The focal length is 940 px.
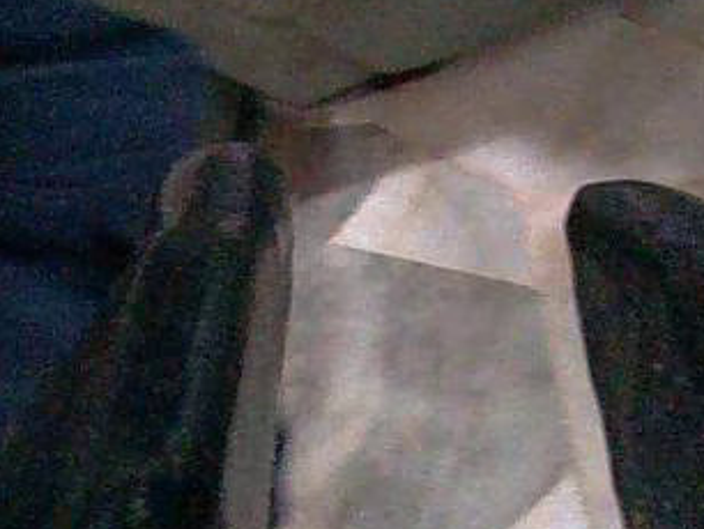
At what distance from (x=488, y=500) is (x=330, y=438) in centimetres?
21.0

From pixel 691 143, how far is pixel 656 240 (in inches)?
33.72

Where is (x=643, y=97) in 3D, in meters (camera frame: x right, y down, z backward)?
(0.294, -0.168, -0.922)

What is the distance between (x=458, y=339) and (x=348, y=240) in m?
0.223

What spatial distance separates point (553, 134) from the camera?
976 millimetres

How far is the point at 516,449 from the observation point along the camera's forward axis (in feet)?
2.845

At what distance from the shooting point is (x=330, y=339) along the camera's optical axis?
1.073 metres

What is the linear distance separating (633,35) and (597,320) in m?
0.938

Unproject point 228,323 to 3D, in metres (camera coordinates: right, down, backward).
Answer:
(-0.009, 0.004, -0.066)

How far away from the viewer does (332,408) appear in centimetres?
102.8

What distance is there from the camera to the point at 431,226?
1.039 metres

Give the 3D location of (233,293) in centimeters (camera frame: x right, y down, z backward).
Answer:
(-0.9, 0.2, -6.9)

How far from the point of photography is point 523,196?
97.1 cm

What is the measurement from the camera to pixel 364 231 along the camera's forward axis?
1108mm

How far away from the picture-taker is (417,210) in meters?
1.065

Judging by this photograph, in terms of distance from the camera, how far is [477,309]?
3.133 ft
